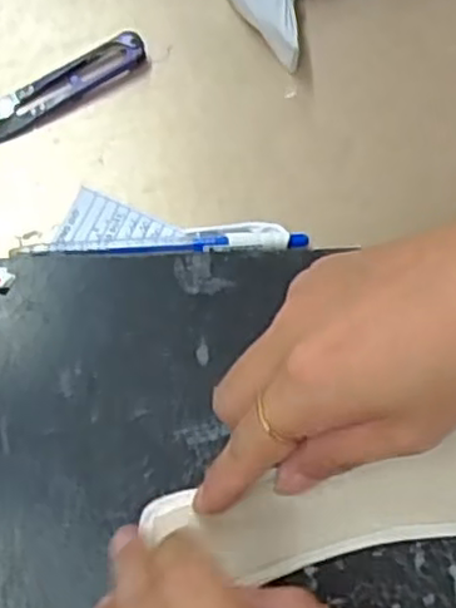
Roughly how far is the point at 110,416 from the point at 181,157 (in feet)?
0.45

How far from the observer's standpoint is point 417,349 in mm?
260

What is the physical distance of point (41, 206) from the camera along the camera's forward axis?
15.26 inches

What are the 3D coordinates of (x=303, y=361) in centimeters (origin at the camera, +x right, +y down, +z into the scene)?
(2.4, 1.8, 26.6)

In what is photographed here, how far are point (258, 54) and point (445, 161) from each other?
11.2cm

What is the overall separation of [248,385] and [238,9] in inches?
8.93

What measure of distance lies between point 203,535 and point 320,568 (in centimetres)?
4.6

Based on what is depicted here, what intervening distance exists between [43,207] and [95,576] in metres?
0.17

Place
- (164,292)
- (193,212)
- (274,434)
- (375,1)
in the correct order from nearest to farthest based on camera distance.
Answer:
(274,434) → (164,292) → (193,212) → (375,1)

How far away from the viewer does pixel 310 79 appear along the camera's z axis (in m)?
0.41

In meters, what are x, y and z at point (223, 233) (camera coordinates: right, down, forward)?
(-0.002, -0.033, 0.377)

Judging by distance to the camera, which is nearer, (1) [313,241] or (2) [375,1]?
(1) [313,241]

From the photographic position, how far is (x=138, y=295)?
0.35m

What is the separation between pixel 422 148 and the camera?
39.0 centimetres

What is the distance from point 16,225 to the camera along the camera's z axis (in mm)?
384

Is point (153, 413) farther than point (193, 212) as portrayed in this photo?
No

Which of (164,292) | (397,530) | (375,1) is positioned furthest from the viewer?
(375,1)

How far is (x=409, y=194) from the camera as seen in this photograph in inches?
14.97

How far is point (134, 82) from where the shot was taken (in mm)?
414

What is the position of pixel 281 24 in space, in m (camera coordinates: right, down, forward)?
(0.027, -0.142, 0.404)

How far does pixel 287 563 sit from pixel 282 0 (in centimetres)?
26.9

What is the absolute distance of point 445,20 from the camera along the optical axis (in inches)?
16.99
